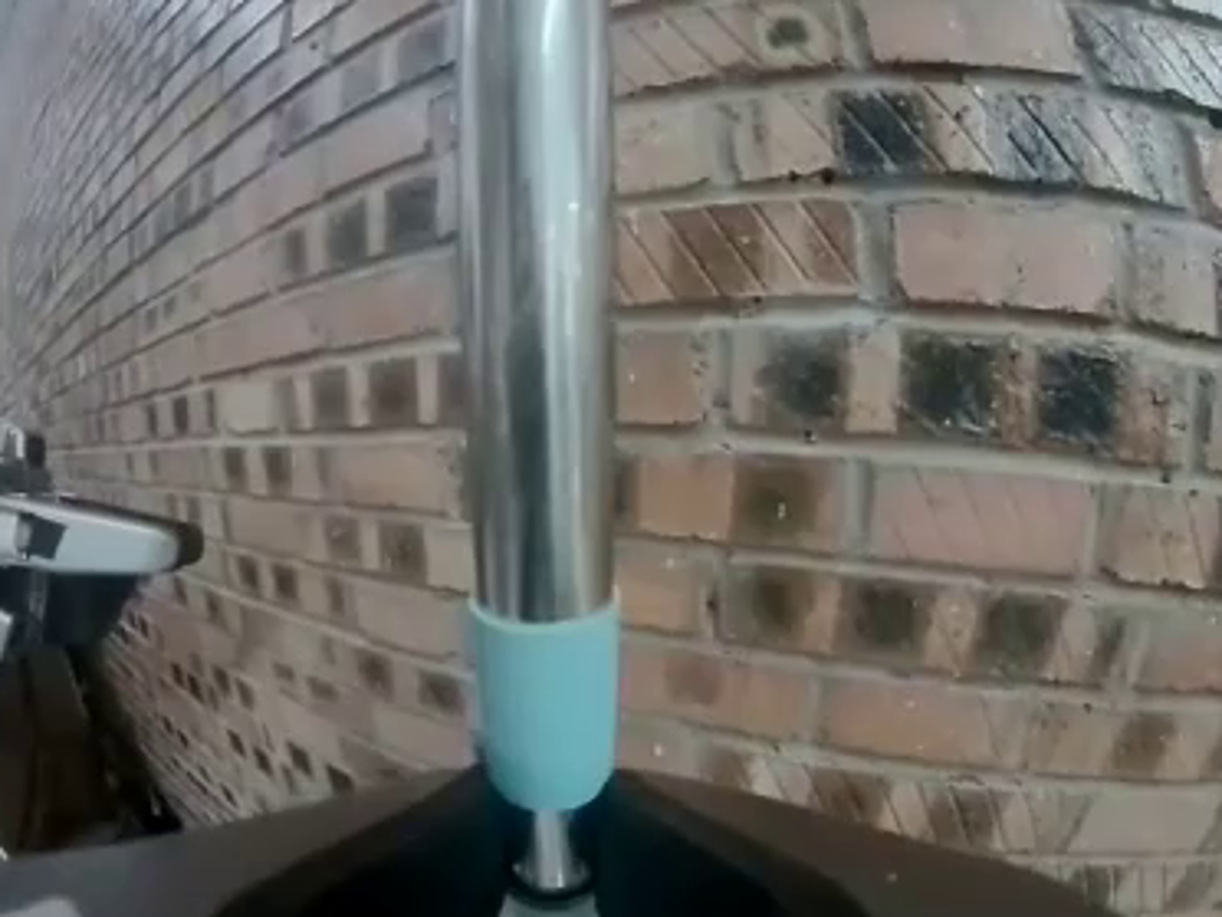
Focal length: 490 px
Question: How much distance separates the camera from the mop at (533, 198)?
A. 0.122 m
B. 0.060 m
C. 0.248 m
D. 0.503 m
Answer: B.

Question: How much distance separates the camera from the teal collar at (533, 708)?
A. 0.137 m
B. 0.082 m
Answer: B.

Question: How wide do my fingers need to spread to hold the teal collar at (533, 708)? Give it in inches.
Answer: 1.0 in

